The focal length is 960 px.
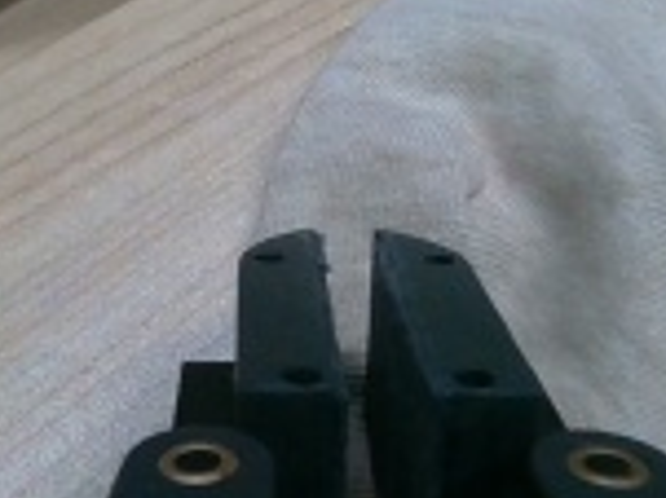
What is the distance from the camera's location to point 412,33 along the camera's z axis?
0.13 metres

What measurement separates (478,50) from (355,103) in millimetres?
18

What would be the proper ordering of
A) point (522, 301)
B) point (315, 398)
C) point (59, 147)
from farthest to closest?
point (59, 147)
point (522, 301)
point (315, 398)

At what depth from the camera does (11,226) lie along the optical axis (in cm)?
12.3

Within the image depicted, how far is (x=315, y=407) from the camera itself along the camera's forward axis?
0.07 m

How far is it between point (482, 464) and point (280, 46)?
8.6 cm

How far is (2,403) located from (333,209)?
1.78 inches

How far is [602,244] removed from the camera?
0.11m

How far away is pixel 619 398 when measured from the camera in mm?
101

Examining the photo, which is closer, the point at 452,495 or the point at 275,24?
the point at 452,495

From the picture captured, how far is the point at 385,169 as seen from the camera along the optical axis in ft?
0.38

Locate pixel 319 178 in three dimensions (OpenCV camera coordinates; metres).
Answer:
(-0.002, -0.008, 0.116)

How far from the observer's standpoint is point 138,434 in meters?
0.11

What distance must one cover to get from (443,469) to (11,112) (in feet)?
0.29

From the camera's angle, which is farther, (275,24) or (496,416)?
(275,24)

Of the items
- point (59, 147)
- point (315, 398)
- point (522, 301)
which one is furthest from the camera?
point (59, 147)

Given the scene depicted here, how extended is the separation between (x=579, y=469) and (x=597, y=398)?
3.5 centimetres

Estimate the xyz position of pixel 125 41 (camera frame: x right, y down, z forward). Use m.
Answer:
(-0.031, -0.031, 0.142)

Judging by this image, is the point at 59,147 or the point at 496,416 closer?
the point at 496,416

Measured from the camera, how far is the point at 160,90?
13.7 centimetres

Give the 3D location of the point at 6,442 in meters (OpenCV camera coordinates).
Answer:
(-0.038, 0.022, 0.107)

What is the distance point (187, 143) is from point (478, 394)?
0.07 meters

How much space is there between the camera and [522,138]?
12.0cm
